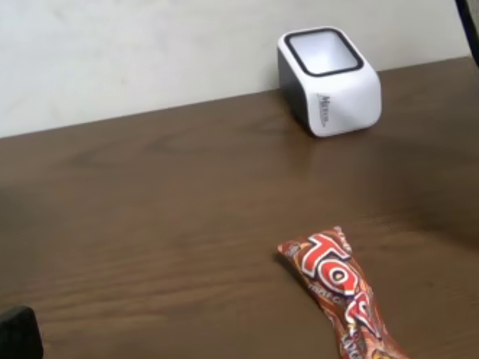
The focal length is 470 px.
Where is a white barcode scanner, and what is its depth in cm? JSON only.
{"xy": [329, 80], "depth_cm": 49.6}
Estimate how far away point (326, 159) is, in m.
0.480
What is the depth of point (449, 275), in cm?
33.3
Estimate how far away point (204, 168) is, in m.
0.480
